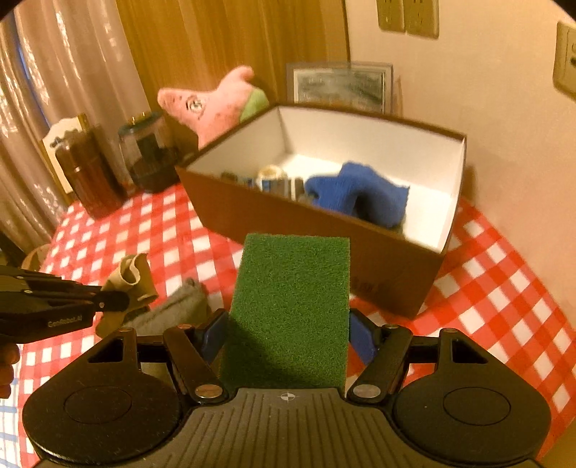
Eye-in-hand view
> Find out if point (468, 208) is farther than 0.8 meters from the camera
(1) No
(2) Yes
(1)
